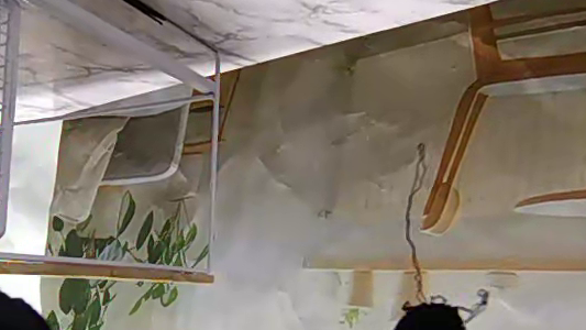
- the spot at 108,40 depth: 40.7 cm
- the spot at 484,275 depth: 54.2 cm
- the spot at 44,40 depth: 48.2 cm
- the spot at 26,264 depth: 30.8 cm
- the spot at 552,179 depth: 54.3 cm
